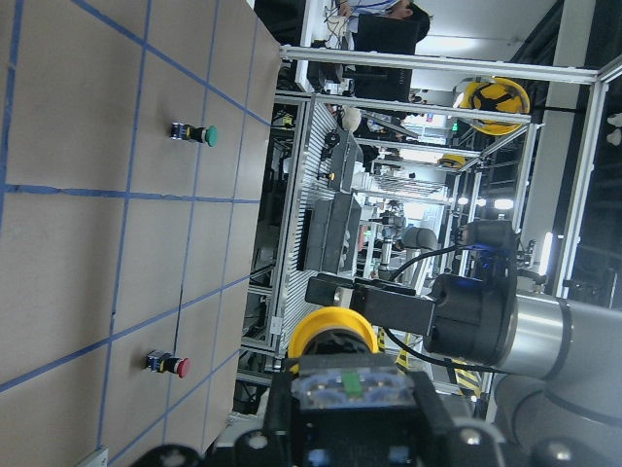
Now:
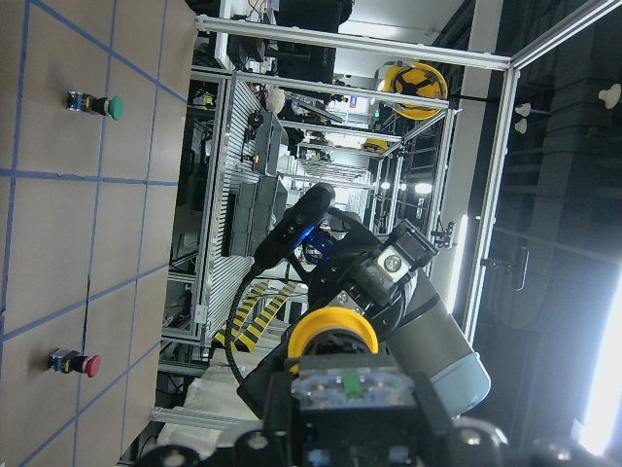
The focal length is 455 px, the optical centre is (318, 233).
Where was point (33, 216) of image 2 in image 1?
[140, 232]
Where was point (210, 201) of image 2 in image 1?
[287, 218]
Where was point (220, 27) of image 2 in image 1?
[301, 55]
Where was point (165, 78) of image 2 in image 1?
[252, 105]
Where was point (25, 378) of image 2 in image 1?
[127, 376]
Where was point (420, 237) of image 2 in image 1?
moved
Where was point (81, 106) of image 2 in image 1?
[182, 135]
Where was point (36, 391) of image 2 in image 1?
[136, 387]
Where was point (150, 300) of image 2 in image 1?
[232, 309]
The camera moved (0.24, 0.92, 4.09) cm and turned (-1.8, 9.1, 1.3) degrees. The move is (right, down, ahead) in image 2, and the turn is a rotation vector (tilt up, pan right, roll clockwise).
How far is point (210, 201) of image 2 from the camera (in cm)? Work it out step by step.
Same point in image 1: (287, 218)
Lens distortion: small
Corrected for the turn = (287, 218) rotated by (1.8, -9.1, -1.3) degrees = (212, 205)
Parallax in y = 205 − 201 = 4 px, too small to triangulate
Estimated depth ≈ 181.7 cm
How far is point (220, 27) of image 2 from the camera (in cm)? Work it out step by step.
Same point in image 1: (301, 55)
Lens distortion: small
Corrected for the turn = (301, 55) rotated by (1.8, -9.1, -1.3) degrees = (222, 36)
Parallax in y = 36 − 27 = 9 px, too small to triangulate
Estimated depth ≈ 133.6 cm
